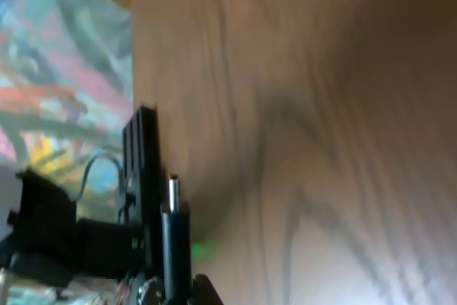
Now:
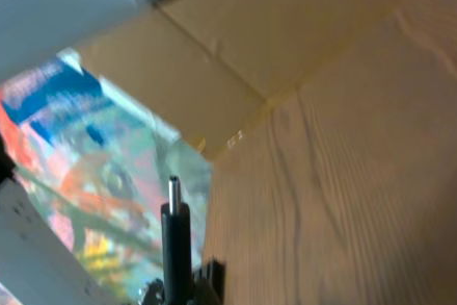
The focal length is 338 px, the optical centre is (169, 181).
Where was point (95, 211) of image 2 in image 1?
[22, 109]
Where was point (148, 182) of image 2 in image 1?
[66, 56]
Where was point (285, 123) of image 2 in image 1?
out of view
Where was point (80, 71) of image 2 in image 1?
out of view
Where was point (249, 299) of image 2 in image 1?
[184, 132]
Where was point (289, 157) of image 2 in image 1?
out of view
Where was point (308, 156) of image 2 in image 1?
out of view
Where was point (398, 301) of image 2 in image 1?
[345, 55]
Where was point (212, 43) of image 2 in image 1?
out of view
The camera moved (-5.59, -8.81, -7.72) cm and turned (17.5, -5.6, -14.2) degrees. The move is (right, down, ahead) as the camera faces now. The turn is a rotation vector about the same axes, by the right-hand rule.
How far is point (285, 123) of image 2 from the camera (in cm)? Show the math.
Same point in image 1: out of view, so can't triangulate
Depth by eye ≈ 65.4 cm
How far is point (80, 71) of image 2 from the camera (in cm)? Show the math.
Same point in image 1: out of view, so can't triangulate
Depth by eye ≈ 80.9 cm
